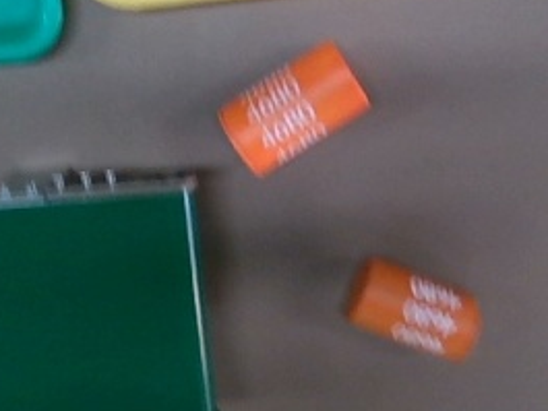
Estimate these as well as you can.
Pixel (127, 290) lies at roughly 46.9 centimeters from the camera.
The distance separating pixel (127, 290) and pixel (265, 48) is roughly 16.7 centimeters.
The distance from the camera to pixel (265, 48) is 49.3 centimeters.
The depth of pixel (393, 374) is 55.6 centimeters.
